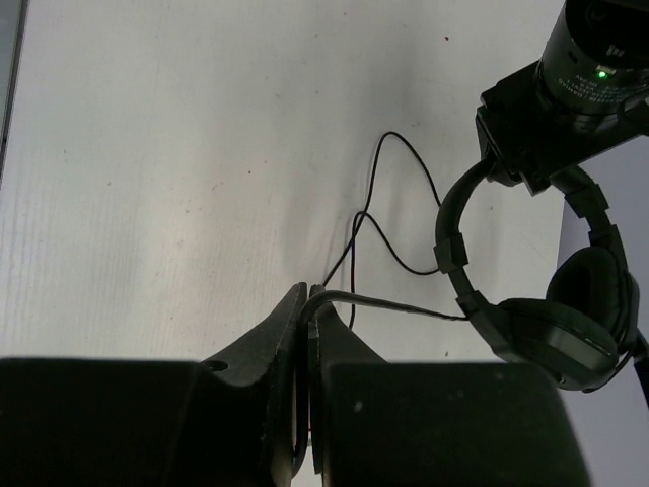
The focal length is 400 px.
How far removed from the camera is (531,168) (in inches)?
10.45

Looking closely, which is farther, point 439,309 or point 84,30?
point 439,309

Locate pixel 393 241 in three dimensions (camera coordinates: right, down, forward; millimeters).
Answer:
(81, -9, 468)

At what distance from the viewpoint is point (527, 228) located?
1.920 feet

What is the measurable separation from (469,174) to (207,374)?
32.1 cm

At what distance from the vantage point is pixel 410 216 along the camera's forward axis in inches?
18.82

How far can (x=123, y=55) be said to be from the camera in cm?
32.6

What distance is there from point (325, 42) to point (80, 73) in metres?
0.23

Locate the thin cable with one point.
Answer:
(407, 308)

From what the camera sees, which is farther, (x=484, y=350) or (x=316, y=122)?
(x=484, y=350)

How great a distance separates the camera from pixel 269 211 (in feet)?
1.29

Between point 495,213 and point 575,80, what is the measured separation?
1.262ft

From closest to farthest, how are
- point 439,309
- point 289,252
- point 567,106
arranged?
1. point 567,106
2. point 289,252
3. point 439,309

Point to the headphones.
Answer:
[567,304]

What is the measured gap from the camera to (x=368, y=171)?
1.466 ft

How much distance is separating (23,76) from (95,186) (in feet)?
0.30

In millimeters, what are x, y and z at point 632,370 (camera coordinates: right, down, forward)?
(412, 162, 526)

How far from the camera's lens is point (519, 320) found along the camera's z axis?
11.64 inches

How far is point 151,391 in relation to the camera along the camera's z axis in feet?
0.11
